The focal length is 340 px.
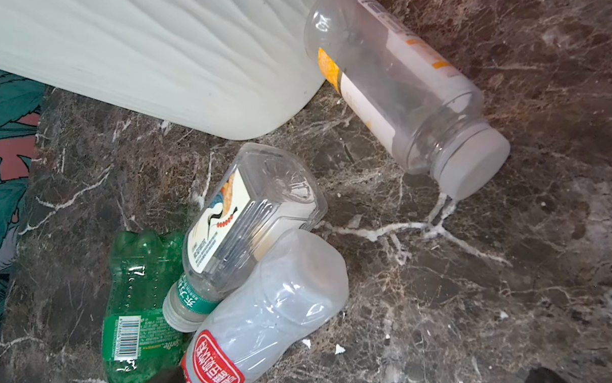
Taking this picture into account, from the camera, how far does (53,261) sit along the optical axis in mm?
538

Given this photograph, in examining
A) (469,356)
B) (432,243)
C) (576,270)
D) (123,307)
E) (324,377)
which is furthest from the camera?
(123,307)

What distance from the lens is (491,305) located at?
180mm

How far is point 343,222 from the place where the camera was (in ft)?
0.82

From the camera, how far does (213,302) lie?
10.89 inches

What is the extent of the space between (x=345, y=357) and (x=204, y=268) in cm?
11.1

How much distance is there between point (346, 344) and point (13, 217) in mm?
705

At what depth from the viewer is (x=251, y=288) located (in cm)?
21.5

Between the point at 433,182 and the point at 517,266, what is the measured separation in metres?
0.07

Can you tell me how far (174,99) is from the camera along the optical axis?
0.783 ft

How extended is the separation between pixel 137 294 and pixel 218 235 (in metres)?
0.12

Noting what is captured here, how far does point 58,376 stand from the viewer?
0.47 m

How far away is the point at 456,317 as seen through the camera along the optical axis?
190 millimetres

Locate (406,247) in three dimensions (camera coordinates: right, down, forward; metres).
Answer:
(0.067, 0.035, 0.217)

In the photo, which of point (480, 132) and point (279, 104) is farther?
point (279, 104)

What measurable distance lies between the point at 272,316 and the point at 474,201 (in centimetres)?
13.5

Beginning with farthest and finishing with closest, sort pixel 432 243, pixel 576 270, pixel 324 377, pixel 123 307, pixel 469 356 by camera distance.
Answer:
pixel 123 307
pixel 324 377
pixel 432 243
pixel 469 356
pixel 576 270

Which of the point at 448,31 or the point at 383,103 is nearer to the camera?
the point at 383,103

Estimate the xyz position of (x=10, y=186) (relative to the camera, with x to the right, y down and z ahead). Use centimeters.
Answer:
(-51.8, -0.8, 68.3)

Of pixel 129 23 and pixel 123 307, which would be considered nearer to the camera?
pixel 129 23

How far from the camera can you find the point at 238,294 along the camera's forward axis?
0.23 metres

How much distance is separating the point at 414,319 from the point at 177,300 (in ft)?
0.61

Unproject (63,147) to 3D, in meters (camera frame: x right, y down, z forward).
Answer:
(-0.371, -0.064, 0.587)
